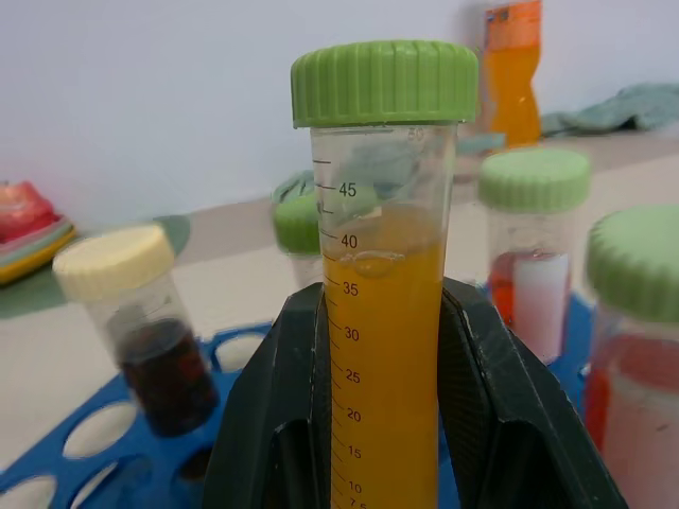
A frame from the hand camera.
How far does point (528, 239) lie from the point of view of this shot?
143 mm
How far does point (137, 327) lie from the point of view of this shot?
151 mm
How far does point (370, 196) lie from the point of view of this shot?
74 mm
